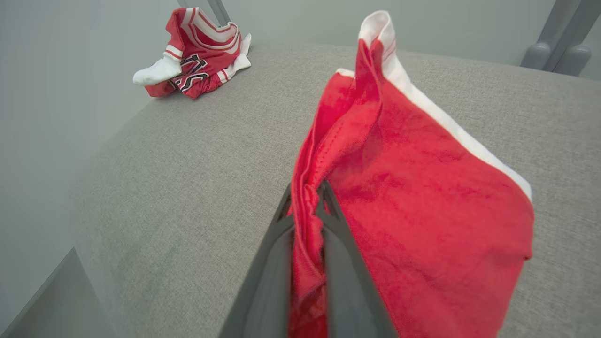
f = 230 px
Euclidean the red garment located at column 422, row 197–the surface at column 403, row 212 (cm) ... 1.6
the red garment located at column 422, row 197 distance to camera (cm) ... 15.0
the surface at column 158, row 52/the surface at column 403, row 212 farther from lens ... surface at column 158, row 52
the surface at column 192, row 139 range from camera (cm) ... 31.9
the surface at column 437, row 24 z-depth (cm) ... 49.0
